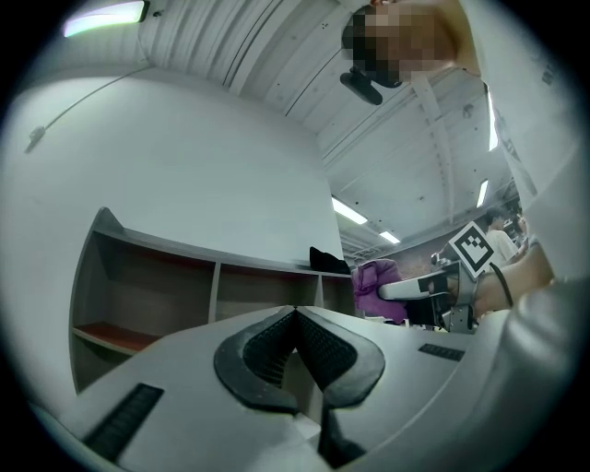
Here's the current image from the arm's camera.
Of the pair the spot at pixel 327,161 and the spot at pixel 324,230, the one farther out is the spot at pixel 327,161.
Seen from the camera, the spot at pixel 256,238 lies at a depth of 50.3 cm.
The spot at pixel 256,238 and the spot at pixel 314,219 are 36.2 cm apart.
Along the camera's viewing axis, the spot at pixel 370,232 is 351.9 cm out.
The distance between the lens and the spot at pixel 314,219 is 74.5 cm.
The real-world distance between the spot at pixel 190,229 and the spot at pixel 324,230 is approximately 62.1 cm.
